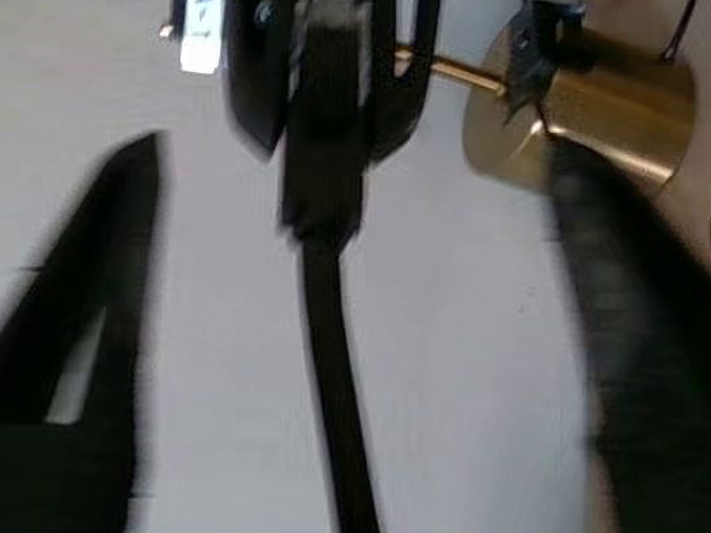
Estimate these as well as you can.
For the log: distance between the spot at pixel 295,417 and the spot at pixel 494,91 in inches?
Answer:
around 9.9 inches
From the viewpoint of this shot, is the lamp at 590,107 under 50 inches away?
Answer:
yes
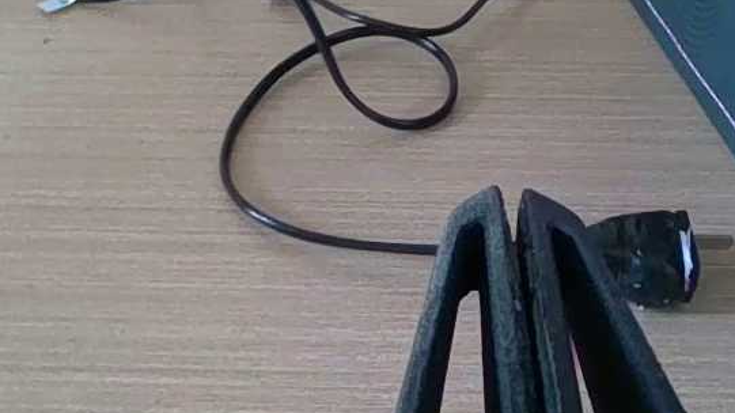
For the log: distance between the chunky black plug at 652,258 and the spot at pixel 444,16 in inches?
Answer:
around 6.8 inches
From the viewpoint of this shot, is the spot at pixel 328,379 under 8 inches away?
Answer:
no
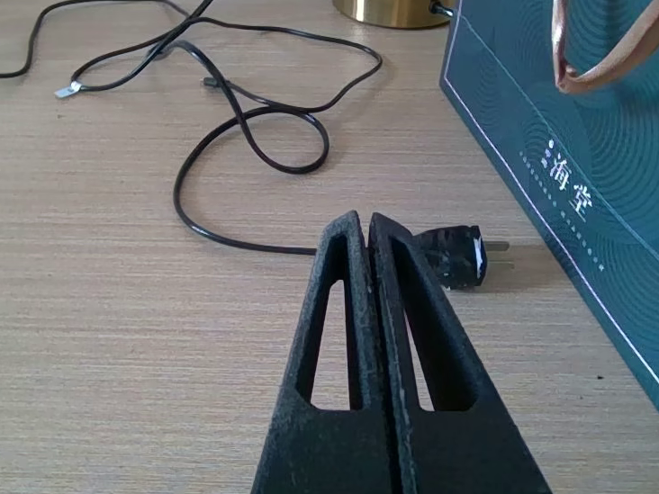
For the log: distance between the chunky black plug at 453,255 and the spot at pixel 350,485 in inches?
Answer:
around 8.8 inches
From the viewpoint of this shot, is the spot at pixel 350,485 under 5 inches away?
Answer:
yes
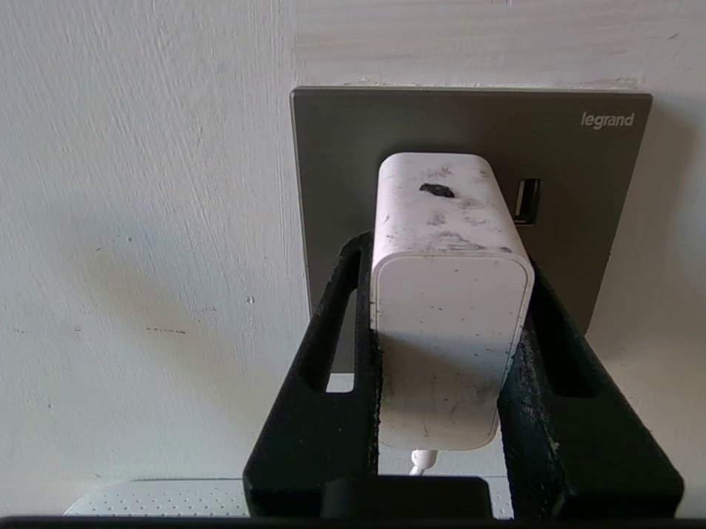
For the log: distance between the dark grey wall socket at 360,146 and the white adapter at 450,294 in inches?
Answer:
around 2.0 inches
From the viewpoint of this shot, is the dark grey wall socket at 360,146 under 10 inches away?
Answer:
yes
